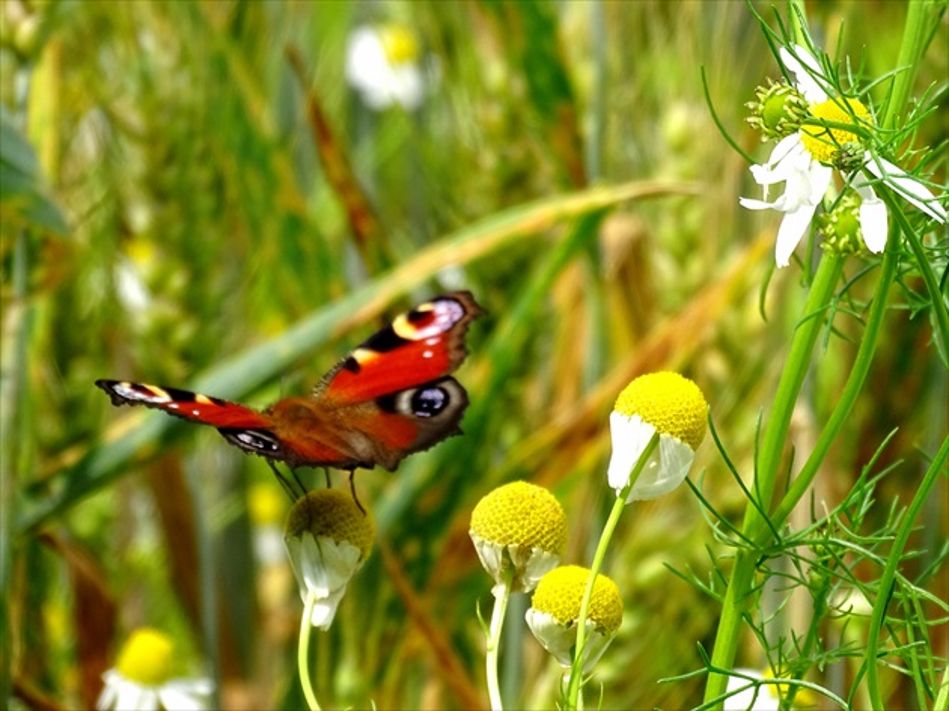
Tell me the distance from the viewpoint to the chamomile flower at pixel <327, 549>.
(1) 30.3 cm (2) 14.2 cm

(1)

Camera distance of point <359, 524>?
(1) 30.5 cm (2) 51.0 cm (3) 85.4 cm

(1)

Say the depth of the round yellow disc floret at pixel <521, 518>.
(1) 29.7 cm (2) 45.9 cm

(1)

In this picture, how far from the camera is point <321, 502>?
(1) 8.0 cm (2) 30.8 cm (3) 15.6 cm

(2)

